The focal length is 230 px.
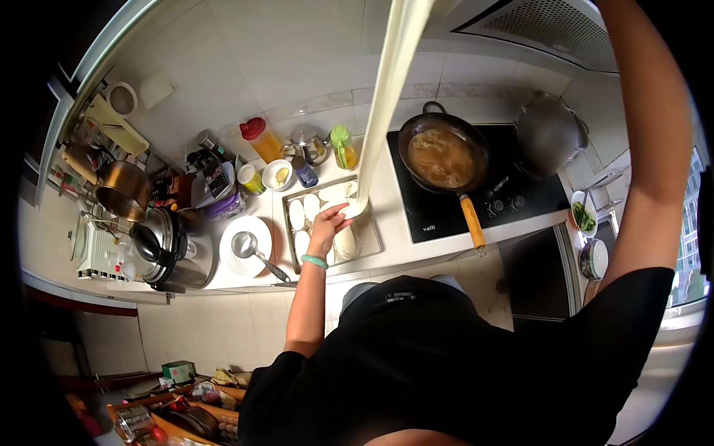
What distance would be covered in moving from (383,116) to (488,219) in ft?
3.254

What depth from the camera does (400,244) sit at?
72.6 cm

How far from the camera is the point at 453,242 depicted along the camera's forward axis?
27.91 inches

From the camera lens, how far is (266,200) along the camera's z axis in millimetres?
794

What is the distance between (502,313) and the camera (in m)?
1.296

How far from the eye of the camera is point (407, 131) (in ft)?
2.357

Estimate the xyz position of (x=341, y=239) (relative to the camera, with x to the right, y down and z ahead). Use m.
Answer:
(-0.083, 0.054, 0.731)

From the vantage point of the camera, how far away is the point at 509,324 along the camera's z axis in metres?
1.198

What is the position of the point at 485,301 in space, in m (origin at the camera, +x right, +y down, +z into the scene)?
(0.823, 0.554, 1.375)

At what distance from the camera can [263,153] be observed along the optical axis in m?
0.738

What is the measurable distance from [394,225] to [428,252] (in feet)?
0.473

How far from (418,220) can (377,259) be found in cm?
18.4

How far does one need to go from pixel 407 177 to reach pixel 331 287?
101.8cm

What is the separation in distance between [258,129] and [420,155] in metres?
0.542

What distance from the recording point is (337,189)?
30.82 inches

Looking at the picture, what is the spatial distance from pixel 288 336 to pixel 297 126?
648mm

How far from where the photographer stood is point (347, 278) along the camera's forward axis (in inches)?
59.19

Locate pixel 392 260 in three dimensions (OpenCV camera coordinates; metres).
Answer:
(0.078, 0.119, 0.715)
